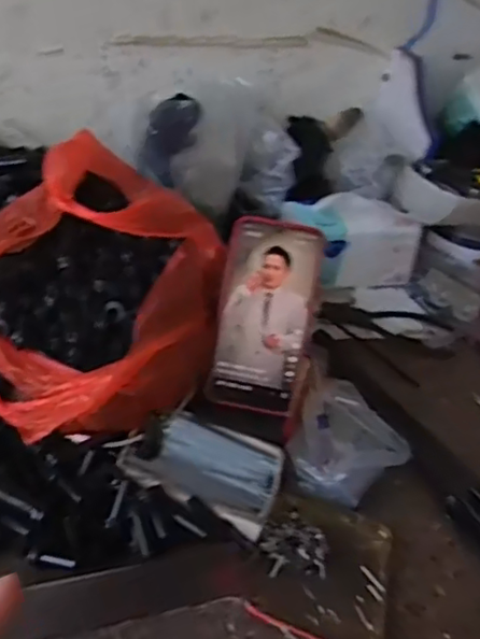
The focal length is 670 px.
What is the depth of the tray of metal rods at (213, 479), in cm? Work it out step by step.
Edge pixels: (120, 452), (264, 526)
Actual size: about 13.5 cm
Size in pixels = sqrt((264 - 120)^2 + (526 - 452)^2) = 162 px
Depth = focal length * actual size / size in pixels = 670 * 13.5 / 162 = 55.8 cm
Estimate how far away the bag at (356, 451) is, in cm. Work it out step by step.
Edge pixels: (319, 380), (400, 465)
Actual size: about 10.6 cm
Size in pixels = sqrt((400 - 319)^2 + (465 - 380)^2) = 117 px
Depth = focal length * actual size / size in pixels = 670 * 10.6 / 117 = 60.7 cm
